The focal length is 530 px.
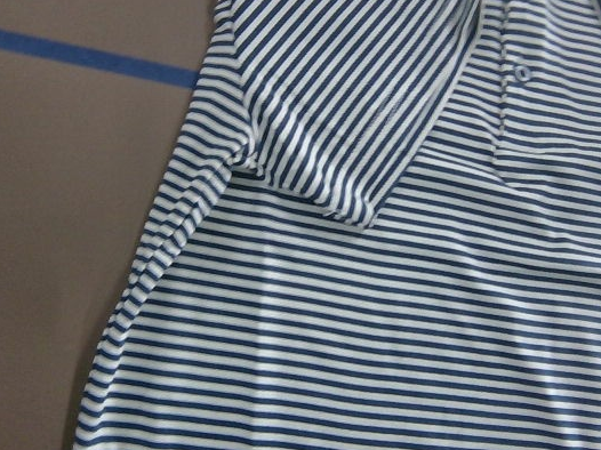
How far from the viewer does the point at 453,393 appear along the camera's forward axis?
0.902 feet

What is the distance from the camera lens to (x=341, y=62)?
0.942 feet

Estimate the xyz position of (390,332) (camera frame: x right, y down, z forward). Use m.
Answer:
(0.045, 0.054, 0.271)

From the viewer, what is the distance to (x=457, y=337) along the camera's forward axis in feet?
0.92

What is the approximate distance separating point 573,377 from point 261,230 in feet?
0.62

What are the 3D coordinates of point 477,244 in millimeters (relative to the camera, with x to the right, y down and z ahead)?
(95, 11, 289)

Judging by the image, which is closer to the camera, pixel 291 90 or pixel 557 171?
pixel 291 90

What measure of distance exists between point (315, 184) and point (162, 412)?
12.9 cm

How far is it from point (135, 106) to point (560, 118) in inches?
9.37

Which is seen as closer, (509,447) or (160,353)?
(160,353)

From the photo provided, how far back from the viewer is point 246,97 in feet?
0.87

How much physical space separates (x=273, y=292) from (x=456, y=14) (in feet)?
0.63

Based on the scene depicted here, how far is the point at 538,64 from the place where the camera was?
311mm

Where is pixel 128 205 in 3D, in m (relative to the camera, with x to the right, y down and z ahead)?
(-0.081, -0.009, 0.249)

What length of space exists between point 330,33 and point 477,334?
0.18m

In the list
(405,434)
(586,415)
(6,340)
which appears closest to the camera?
(6,340)

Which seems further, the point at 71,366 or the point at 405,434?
the point at 405,434

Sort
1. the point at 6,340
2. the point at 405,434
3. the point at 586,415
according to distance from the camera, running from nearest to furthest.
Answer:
the point at 6,340 < the point at 405,434 < the point at 586,415

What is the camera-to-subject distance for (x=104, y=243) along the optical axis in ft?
0.80

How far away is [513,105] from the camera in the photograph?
0.30 metres

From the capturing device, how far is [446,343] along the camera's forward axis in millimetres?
278

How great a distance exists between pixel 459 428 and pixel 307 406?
81mm

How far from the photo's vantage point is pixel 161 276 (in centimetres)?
24.7
